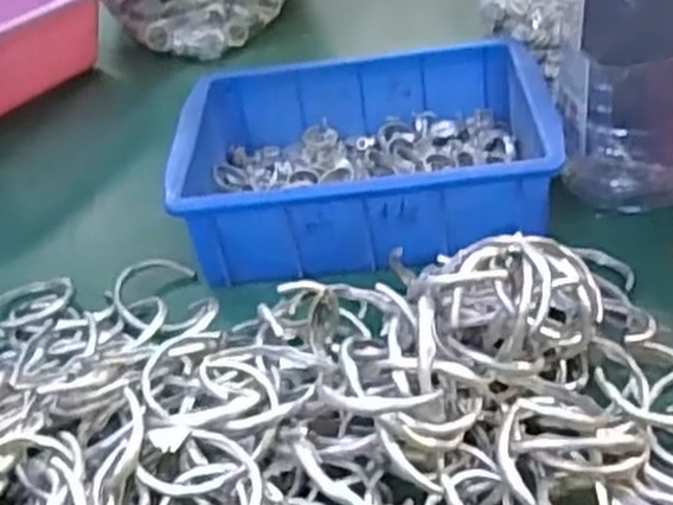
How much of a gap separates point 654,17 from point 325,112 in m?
0.246

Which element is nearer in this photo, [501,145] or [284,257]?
[284,257]

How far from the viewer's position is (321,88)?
628 millimetres

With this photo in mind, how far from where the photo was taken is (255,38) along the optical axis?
82.8 cm

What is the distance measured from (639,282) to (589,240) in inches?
1.94

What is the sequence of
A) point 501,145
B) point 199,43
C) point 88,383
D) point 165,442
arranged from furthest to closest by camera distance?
point 199,43
point 501,145
point 88,383
point 165,442

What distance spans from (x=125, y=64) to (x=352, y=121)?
1.051 ft

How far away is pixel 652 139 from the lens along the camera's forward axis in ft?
1.764

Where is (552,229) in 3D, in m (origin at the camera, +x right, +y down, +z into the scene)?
(0.141, -0.015, 0.545)

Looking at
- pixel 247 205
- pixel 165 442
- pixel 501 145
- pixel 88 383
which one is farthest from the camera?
pixel 501 145

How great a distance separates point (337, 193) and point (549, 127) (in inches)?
5.43

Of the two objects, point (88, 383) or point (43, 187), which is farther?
point (43, 187)

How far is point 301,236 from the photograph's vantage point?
20.55 inches

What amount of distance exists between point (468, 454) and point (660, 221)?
0.238 meters

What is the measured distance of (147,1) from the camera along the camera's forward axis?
0.821m

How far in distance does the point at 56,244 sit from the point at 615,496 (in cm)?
43.7

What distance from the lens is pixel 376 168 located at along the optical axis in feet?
1.972

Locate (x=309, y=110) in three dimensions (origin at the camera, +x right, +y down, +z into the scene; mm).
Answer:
(-20, -108, 641)

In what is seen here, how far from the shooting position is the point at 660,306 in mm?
480

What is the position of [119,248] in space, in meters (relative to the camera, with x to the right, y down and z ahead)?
(-0.160, -0.003, 0.627)

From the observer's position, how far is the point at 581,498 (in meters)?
0.376

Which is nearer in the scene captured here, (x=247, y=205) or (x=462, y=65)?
(x=247, y=205)

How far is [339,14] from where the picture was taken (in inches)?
41.14
